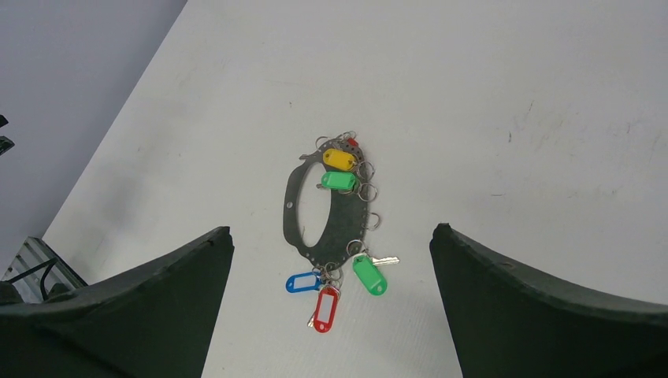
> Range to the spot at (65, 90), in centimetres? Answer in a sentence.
The range from the camera to the spot at (65, 90) is 72.1 cm.
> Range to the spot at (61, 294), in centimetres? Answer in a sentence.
The range from the camera to the spot at (61, 294) is 59.9 cm.
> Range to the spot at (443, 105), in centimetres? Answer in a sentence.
The range from the camera to the spot at (443, 105) is 41.8 cm.
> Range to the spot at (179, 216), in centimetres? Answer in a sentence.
The range from the camera to the spot at (179, 216) is 55.5 cm.
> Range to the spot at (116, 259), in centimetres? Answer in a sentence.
The range from the camera to the spot at (116, 259) is 58.6 cm.
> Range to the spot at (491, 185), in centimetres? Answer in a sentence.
The range from the camera to the spot at (491, 185) is 35.7 cm.
